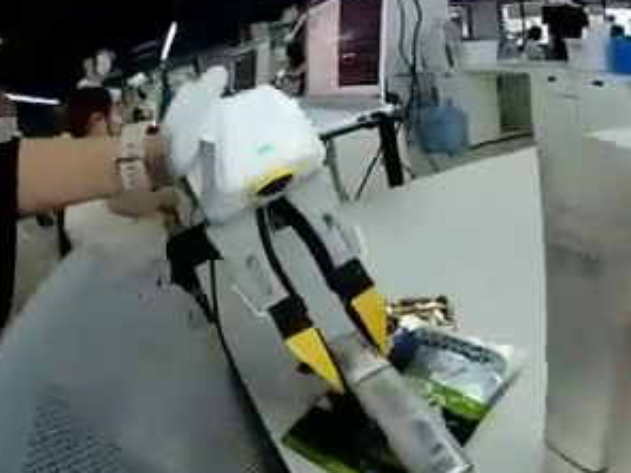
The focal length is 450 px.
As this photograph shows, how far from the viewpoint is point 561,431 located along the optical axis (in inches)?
6.74

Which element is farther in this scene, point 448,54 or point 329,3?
point 448,54

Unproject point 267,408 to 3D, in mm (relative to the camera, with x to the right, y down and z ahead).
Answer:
(-41, 127, 325)

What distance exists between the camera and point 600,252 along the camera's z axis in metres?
0.134

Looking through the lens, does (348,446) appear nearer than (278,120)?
No

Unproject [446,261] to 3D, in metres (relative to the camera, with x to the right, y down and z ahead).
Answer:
(0.138, 0.025, 0.462)

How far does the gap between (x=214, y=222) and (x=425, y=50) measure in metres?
4.216

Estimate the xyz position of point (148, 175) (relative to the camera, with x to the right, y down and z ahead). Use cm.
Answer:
(-12.9, -5.0, 32.6)

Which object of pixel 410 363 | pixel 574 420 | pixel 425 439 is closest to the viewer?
pixel 574 420

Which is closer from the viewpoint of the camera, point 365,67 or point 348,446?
point 348,446

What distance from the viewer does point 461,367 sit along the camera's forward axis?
30.0 cm

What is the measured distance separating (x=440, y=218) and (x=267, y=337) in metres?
0.285

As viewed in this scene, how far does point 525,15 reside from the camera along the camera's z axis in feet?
16.018

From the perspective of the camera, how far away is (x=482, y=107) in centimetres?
362.3

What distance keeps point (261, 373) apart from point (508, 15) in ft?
19.647

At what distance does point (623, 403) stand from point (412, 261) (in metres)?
0.358

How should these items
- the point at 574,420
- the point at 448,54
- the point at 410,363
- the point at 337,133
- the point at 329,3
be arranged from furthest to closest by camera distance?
the point at 448,54 > the point at 329,3 > the point at 337,133 > the point at 410,363 > the point at 574,420

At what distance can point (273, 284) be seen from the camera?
0.277m

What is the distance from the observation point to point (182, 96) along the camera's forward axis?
222 mm

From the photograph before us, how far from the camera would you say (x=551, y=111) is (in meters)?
2.730

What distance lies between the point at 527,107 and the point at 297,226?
3.801 meters

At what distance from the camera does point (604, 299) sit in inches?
5.31

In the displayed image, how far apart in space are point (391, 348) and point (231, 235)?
160mm
